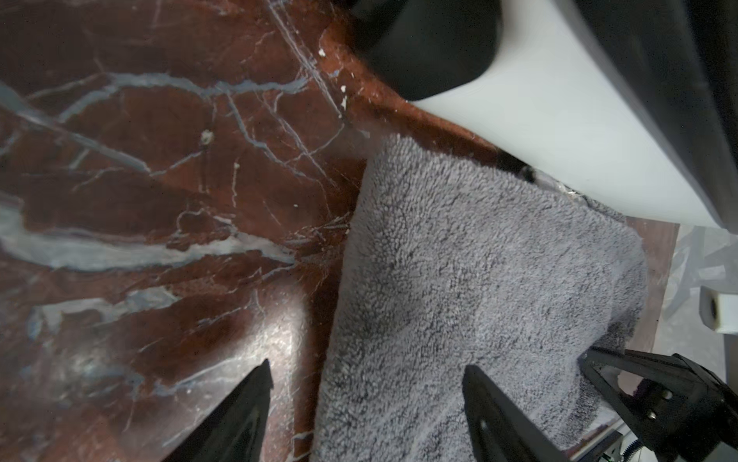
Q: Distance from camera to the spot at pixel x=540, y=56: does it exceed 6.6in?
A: no
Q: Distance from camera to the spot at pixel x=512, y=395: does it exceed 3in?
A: yes
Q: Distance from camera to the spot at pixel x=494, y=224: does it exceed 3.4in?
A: yes
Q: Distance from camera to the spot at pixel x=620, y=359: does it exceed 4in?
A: yes
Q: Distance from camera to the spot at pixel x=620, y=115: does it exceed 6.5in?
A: no
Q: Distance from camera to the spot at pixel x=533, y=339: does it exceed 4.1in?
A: yes
